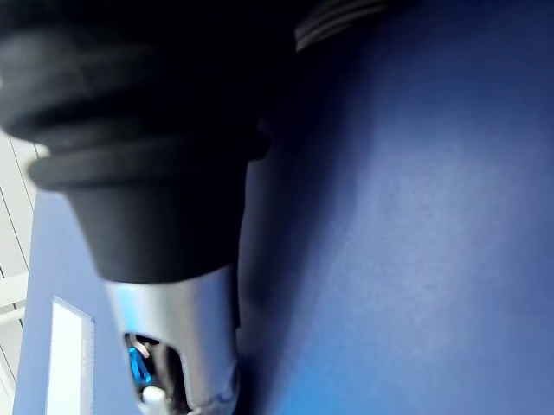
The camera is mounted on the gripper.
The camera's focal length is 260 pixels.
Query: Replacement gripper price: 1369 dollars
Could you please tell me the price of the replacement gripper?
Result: 1369 dollars
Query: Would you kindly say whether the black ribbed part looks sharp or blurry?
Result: It looks blurry.
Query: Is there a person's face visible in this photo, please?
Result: No, there isn't.
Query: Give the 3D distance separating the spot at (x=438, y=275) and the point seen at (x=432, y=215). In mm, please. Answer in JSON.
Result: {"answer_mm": 22}
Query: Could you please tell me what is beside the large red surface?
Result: The large surface is blue, not red; a black and silver part is beside it.
